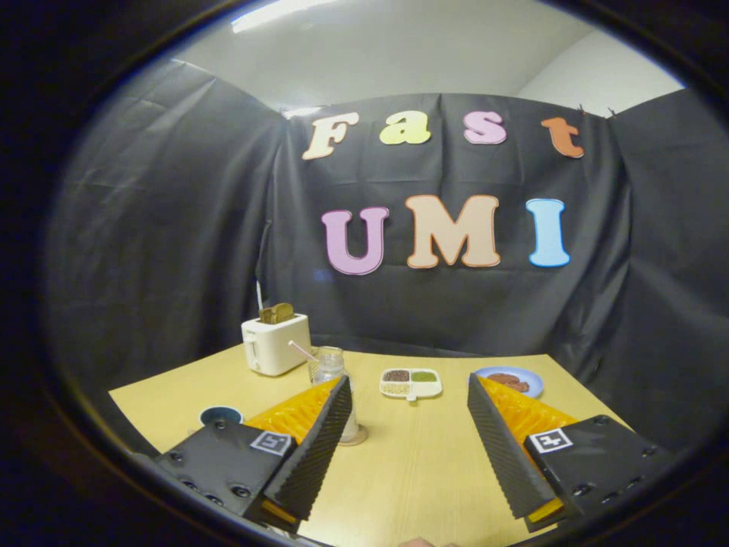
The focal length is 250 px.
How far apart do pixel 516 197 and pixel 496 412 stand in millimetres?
936

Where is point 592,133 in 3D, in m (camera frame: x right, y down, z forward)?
(0.980, -0.792, 0.579)

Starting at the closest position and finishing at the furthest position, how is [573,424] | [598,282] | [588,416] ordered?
[573,424], [588,416], [598,282]

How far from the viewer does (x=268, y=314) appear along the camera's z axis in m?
0.715

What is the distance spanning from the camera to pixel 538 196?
72.5cm

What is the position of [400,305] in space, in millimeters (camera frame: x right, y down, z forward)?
(135, 137, 933)

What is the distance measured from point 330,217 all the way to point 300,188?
28.8cm

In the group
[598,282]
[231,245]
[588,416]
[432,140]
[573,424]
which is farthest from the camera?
[231,245]

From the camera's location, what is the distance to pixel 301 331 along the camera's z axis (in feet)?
2.463

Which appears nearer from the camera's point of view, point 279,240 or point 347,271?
point 347,271

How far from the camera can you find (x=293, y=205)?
3.836 feet

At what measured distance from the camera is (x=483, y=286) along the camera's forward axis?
79.8cm

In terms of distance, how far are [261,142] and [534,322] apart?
5.416ft

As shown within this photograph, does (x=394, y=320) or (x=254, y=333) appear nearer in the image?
(x=254, y=333)

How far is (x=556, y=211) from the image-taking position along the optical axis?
0.684 meters

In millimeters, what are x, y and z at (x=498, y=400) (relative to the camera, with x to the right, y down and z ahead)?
(62, 72, 94)

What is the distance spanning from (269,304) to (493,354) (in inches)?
41.65

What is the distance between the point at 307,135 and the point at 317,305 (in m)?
1.075

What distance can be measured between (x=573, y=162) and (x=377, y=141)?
0.884 m

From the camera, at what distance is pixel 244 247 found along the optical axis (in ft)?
3.745

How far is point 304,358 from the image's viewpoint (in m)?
0.739

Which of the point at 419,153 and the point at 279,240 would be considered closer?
the point at 419,153

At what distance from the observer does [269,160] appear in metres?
1.213
